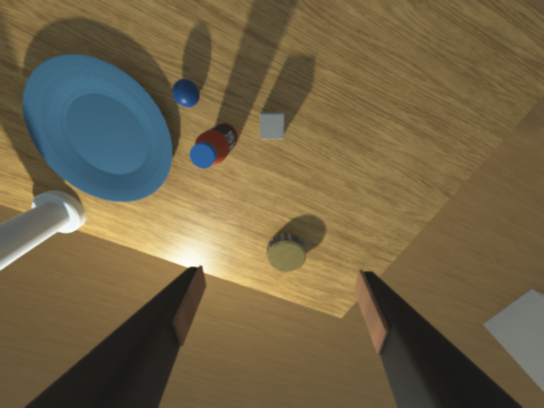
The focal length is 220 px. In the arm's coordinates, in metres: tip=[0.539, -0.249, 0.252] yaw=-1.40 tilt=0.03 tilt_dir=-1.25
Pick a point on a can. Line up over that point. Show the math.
Can: at (286, 252)
Going straight down, the gripper lands at: (276, 140)
Error right in the image ≈ 0.023 m
Error up in the image ≈ -0.223 m
Image right, in the arm's axes = (cos(yaw), sin(yaw)) = (cos(-1.40), sin(-1.40)) = (0.170, -0.985)
Image up, in the arm's axes = (-sin(yaw), cos(yaw)) = (0.985, 0.170)
Move = error right * image right + error up * image up = 0.023 * (0.170, -0.985) + (-0.223) * (0.985, 0.170) = (-0.216, -0.061) m
New position = tip + move = (0.539, -0.249) + (-0.216, -0.061) = (0.323, -0.310) m
Length of the move = sqrt((-0.216)^2 + (-0.061)^2) = 0.224 m
Already lined up (within 0.02 m)? 0.224 >= 0.02, so no
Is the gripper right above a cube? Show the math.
Cube: at (272, 125)
Going straight down, the gripper lands at: (276, 140)
Error right in the image ≈ -0.006 m
Error up in the image ≈ 0.030 m
Image right, in the arm's axes = (cos(yaw), sin(yaw)) = (cos(-1.40), sin(-1.40)) = (0.170, -0.985)
Image up, in the arm's axes = (-sin(yaw), cos(yaw)) = (0.985, 0.170)
Move = error right * image right + error up * image up = -0.006 * (0.170, -0.985) + 0.030 * (0.985, 0.170) = (0.029, 0.011) m
New position = tip + move = (0.539, -0.249) + (0.029, 0.011) = (0.568, -0.238) m
Length of the move = sqrt(0.029^2 + 0.011^2) = 0.031 m
Lined up (within 0.02 m)? 0.031 >= 0.02, so no
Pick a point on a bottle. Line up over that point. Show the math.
Bottle: at (213, 145)
Going straight down, the gripper lands at: (276, 140)
Error right in the image ≈ -0.078 m
Error up in the image ≈ 0.016 m (measured parallel to the ground, though from here the point appears below the landing spot)
Image right, in the arm's axes = (cos(yaw), sin(yaw)) = (cos(-1.40), sin(-1.40)) = (0.170, -0.985)
Image up, in the arm's axes = (-sin(yaw), cos(yaw)) = (0.985, 0.170)
Move = error right * image right + error up * image up = -0.078 * (0.170, -0.985) + 0.016 * (0.985, 0.170) = (0.002, 0.080) m
New position = tip + move = (0.539, -0.249) + (0.002, 0.080) = (0.541, -0.169) m
Length of the move = sqrt(0.002^2 + 0.080^2) = 0.080 m
Already lined up (within 0.02 m)? 0.080 >= 0.02, so no
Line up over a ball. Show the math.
Ball: at (186, 93)
Going straight down, the gripper lands at: (276, 140)
Error right in the image ≈ -0.133 m
Error up in the image ≈ 0.076 m
Image right, in the arm's axes = (cos(yaw), sin(yaw)) = (cos(-1.40), sin(-1.40)) = (0.170, -0.985)
Image up, in the arm's axes = (-sin(yaw), cos(yaw)) = (0.985, 0.170)
Move = error right * image right + error up * image up = -0.133 * (0.170, -0.985) + 0.076 * (0.985, 0.170) = (0.052, 0.144) m
New position = tip + move = (0.539, -0.249) + (0.052, 0.144) = (0.591, -0.105) m
Length of the move = sqrt(0.052^2 + 0.144^2) = 0.153 m
Already lined up (within 0.02 m)? 0.153 >= 0.02, so no
